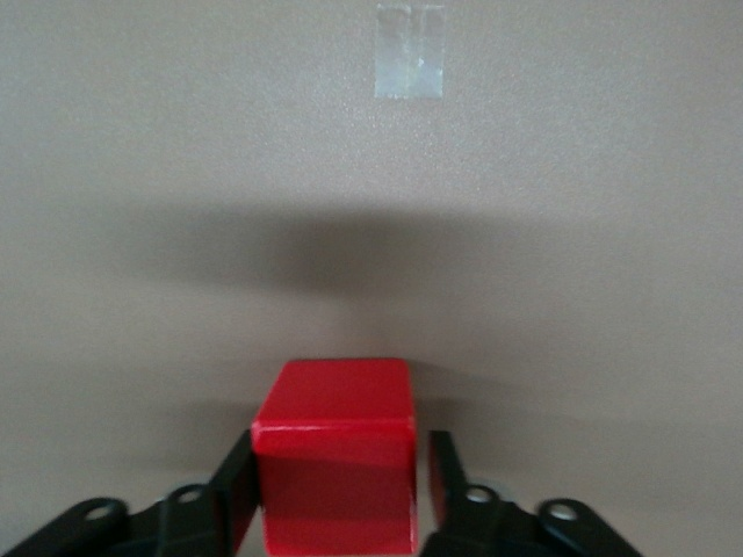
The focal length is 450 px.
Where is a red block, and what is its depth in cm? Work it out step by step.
Location: (333, 426)
Edge pixels: (258, 458), (415, 456)
Size in the image = sqrt((415 - 258)^2 + (458 - 456)^2) = 157 px
Actual size ≈ 4.7 cm
Distance = focal length * actual size / size in the image = 450 * 4.7 / 157 = 13.5 cm
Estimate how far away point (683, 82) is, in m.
0.153
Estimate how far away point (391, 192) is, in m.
0.161
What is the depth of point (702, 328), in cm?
17.4
